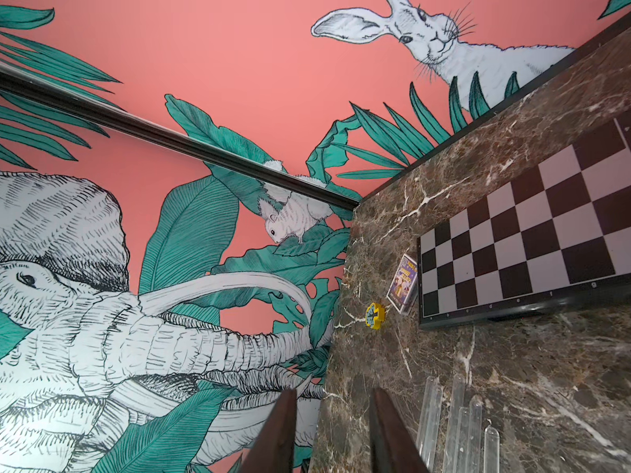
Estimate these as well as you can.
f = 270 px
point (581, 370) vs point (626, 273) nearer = point (626, 273)
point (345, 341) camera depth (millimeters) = 672
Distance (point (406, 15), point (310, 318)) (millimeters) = 688
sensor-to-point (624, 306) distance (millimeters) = 203
